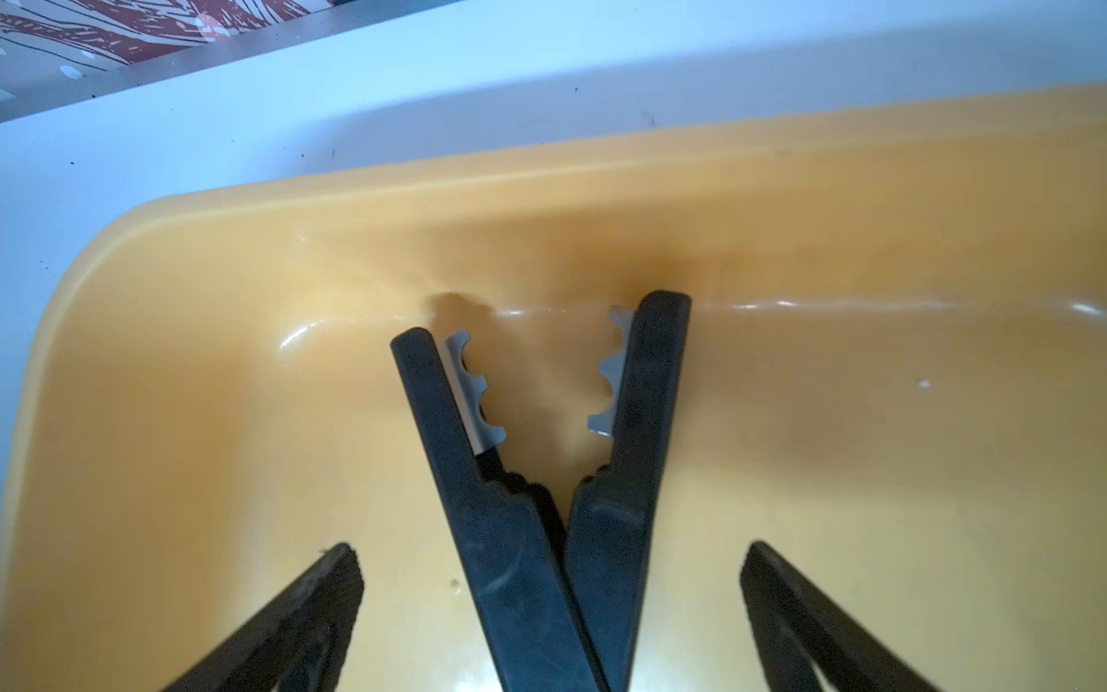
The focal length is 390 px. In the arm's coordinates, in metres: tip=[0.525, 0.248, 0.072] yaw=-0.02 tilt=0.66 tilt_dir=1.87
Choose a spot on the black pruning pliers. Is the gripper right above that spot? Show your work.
Black pruning pliers: at (479, 514)
Spot straight below the gripper: (574, 529)
Offset right in the picture ≈ -0.029 m
Offset up in the picture ≈ 0.002 m
Picture right, in the arm's axes = (cos(yaw), sin(yaw)) = (cos(-0.02), sin(-0.02)) = (1.000, -0.020)
Picture up, in the arm's axes = (-sin(yaw), cos(yaw)) = (0.020, 1.000)
Move = offset right × picture right + offset up × picture up = -0.029 × (1.000, -0.020) + 0.002 × (0.020, 1.000) = (-0.029, 0.003) m
Goal = tip + move = (0.525, 0.248) + (-0.029, 0.003) = (0.496, 0.251) m
Distance to move = √((-0.029)² + 0.003²) = 0.029 m
Lined up (within 0.02 m)? 0.029 ≥ 0.02, so no
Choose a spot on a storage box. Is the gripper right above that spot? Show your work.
Storage box: at (252, 203)
Spot straight below the gripper: (574, 529)
Offset right in the picture ≈ -0.079 m
Offset up in the picture ≈ 0.085 m
Picture right, in the arm's axes = (cos(yaw), sin(yaw)) = (cos(-0.02), sin(-0.02)) = (1.000, -0.020)
Picture up, in the arm's axes = (-sin(yaw), cos(yaw)) = (0.020, 1.000)
Move = offset right × picture right + offset up × picture up = -0.079 × (1.000, -0.020) + 0.085 × (0.020, 1.000) = (-0.077, 0.087) m
Goal = tip + move = (0.525, 0.248) + (-0.077, 0.087) = (0.448, 0.335) m
Distance to move = √((-0.077)² + 0.087²) = 0.116 m
Lined up (within 0.02 m)? 0.116 ≥ 0.02, so no
